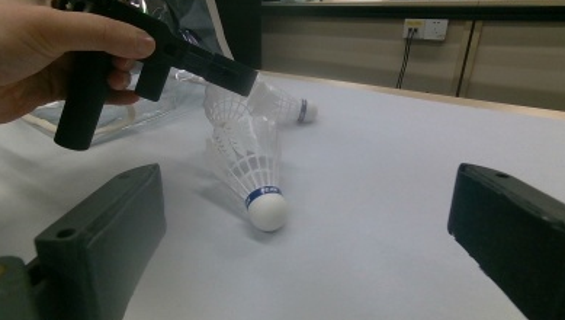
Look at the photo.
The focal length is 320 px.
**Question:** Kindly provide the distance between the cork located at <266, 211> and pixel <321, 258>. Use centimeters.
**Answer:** 4.3 centimeters

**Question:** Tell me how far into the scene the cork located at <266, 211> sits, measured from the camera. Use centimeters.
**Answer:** 19.7 centimeters

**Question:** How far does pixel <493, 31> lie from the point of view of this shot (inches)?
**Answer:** 48.8 inches

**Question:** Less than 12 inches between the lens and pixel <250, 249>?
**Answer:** Yes

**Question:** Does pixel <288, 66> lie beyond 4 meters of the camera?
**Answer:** No

